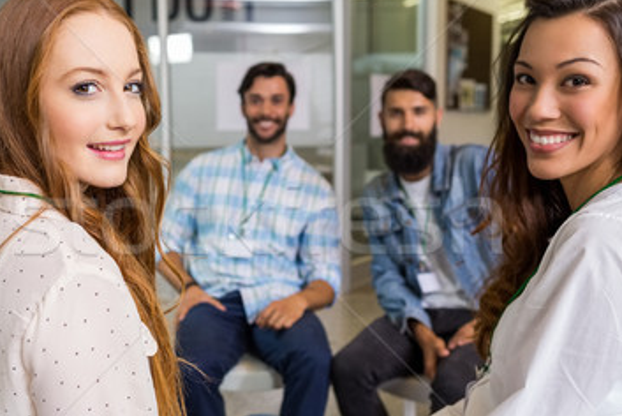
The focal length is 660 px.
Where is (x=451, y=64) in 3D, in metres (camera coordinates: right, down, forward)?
(0.95, -0.98, 4.59)

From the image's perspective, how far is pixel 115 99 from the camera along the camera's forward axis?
29.1 inches

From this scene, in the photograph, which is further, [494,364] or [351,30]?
[351,30]

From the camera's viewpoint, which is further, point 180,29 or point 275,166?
point 180,29

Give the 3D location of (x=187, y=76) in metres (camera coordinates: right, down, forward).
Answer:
(-0.74, -0.78, 3.89)

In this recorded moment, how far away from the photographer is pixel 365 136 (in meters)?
4.21

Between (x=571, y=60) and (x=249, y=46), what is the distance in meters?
3.32

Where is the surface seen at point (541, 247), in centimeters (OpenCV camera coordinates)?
(36, 6, 106)

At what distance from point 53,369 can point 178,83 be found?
342 cm

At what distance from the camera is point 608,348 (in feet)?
2.24

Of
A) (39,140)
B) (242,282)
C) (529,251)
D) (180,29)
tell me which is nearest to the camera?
(39,140)

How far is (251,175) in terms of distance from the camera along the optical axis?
83.1 inches

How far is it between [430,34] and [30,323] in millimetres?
3776

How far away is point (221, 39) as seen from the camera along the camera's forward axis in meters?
3.94

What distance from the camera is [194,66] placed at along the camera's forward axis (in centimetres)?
391

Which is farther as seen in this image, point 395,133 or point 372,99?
point 372,99

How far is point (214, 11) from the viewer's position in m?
3.94

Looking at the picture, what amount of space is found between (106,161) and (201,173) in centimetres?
138

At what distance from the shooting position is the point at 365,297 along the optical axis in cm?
345

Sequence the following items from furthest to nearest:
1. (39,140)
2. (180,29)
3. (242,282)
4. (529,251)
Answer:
1. (180,29)
2. (242,282)
3. (529,251)
4. (39,140)

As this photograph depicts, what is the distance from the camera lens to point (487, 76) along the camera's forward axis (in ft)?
16.1

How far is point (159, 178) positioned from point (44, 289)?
1.15ft

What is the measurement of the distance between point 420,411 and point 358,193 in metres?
2.05
